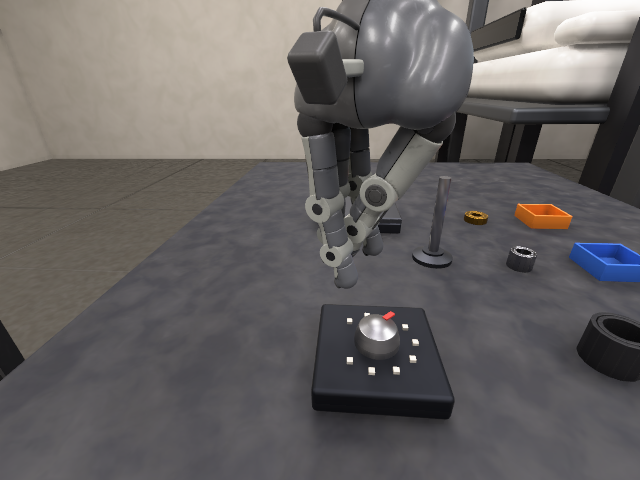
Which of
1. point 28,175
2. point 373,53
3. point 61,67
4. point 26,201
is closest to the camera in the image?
point 373,53

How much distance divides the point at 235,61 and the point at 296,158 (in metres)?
1.774

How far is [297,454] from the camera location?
0.258 m

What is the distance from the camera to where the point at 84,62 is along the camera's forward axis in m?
5.047

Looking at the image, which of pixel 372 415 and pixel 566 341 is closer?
pixel 372 415

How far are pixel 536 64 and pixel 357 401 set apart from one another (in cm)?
269.1

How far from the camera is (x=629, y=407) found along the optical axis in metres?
0.291

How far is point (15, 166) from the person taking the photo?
519.4 centimetres

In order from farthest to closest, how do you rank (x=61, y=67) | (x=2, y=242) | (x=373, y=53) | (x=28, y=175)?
(x=61, y=67) > (x=28, y=175) > (x=2, y=242) > (x=373, y=53)

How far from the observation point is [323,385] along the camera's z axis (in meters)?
0.283

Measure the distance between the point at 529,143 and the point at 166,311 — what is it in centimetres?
264.0

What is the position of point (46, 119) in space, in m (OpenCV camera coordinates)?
(-4.961, -2.186, 5.522)

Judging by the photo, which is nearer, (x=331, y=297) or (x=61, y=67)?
(x=331, y=297)

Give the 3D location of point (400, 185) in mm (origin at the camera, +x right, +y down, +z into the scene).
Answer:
(59, -40, 223)

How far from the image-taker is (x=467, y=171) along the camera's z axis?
3.611 feet

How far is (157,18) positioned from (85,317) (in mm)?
5940

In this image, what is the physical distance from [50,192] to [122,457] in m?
4.915

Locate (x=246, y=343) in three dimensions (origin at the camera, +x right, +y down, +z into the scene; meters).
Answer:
(-0.090, 0.127, 0.372)

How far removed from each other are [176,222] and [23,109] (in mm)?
4949

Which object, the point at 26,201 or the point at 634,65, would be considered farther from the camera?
the point at 26,201

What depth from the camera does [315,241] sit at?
61.7cm

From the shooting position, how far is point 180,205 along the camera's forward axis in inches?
131.69

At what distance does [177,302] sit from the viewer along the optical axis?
1.464ft
